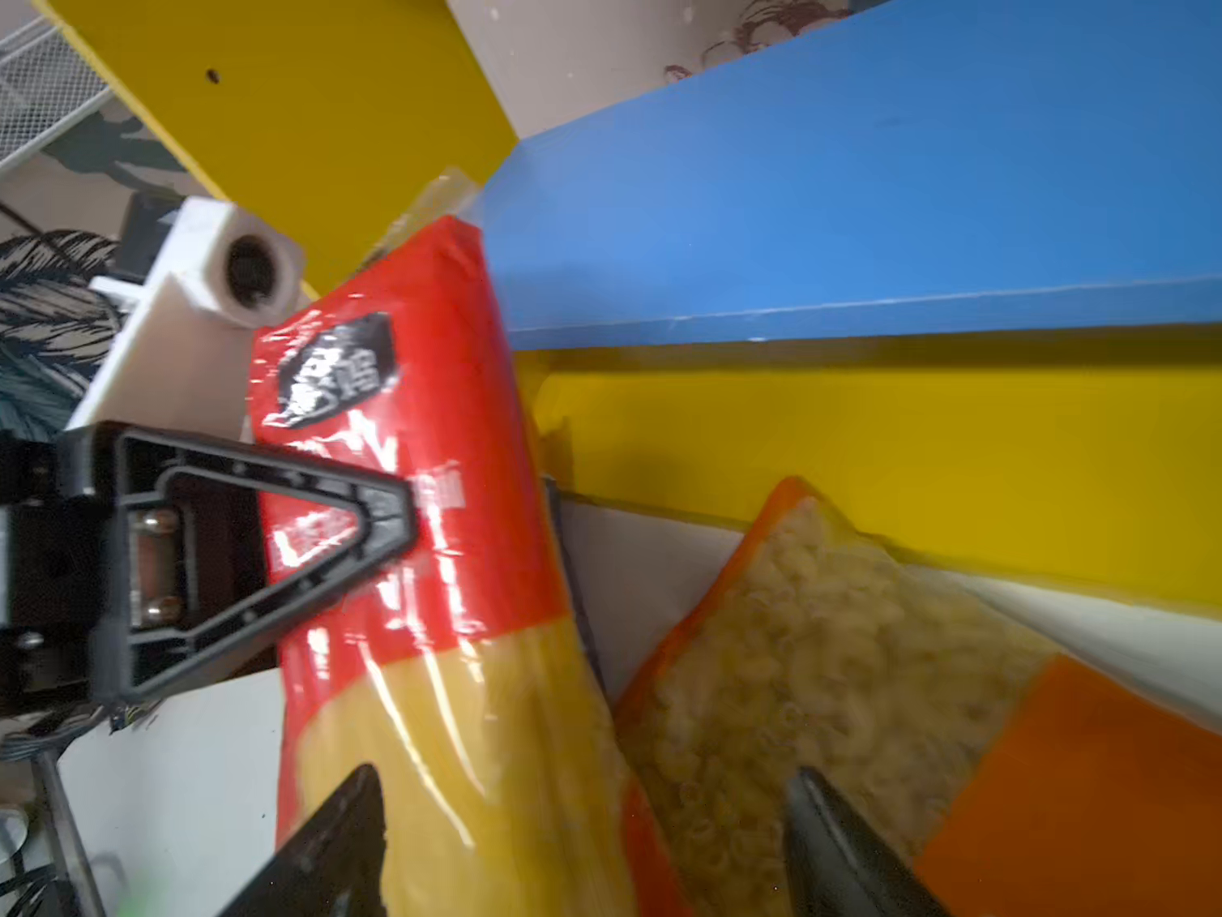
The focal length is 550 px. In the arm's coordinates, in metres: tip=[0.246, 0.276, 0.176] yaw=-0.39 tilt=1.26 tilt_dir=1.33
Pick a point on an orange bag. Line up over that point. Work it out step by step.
Orange bag: pixel (1073, 801)
Going straight down, the gripper lands at: (751, 900)
Offset right in the picture ≈ 0.097 m
Offset up in the picture ≈ 0.014 m
Picture right, in the arm's axes = (cos(yaw), sin(yaw)) = (cos(-0.39), sin(-0.39)) = (0.925, -0.380)
Picture up, in the arm's axes = (-sin(yaw), cos(yaw)) = (0.380, 0.925)
Move = offset right * picture right + offset up * picture up = 0.097 * (0.925, -0.380) + 0.014 * (0.380, 0.925) = (0.095, -0.024) m
Target = tip + move = (0.246, 0.276) + (0.095, -0.024) = (0.341, 0.252) m
Distance to move = sqrt(0.095^2 + (-0.024)^2) = 0.098 m
Lined up already (within 0.02 m)? 0.098 >= 0.02, so no
